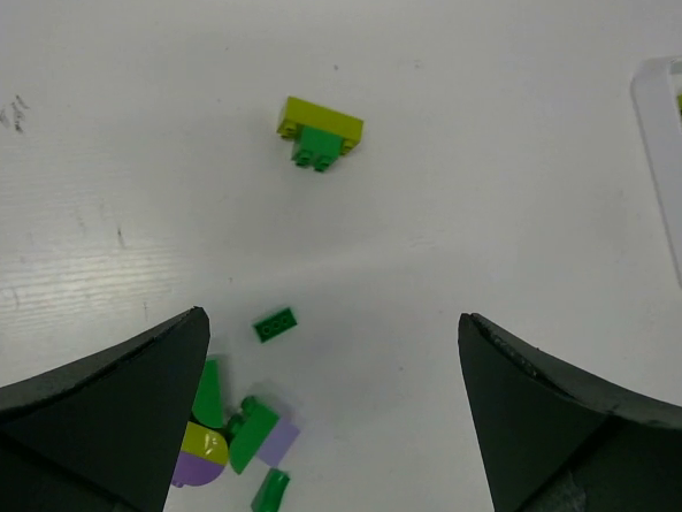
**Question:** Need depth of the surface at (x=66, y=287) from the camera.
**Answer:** 31.3 cm.

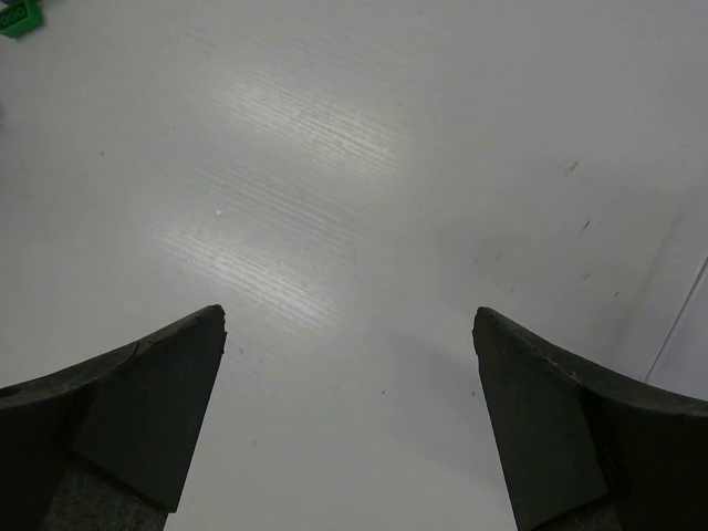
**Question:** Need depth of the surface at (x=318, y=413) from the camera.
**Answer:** 30.0 cm.

